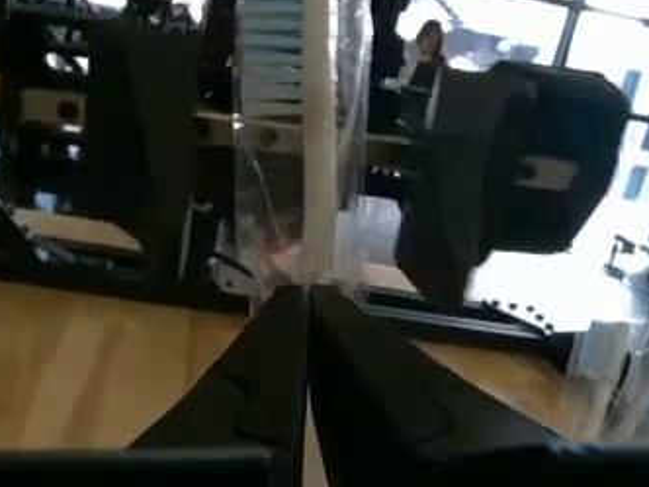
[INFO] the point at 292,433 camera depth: 6.1 cm
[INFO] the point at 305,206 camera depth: 11.6 cm
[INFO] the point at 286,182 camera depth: 11.7 cm
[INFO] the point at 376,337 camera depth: 8.5 cm
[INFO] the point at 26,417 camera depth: 38.3 cm
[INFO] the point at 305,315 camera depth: 9.2 cm
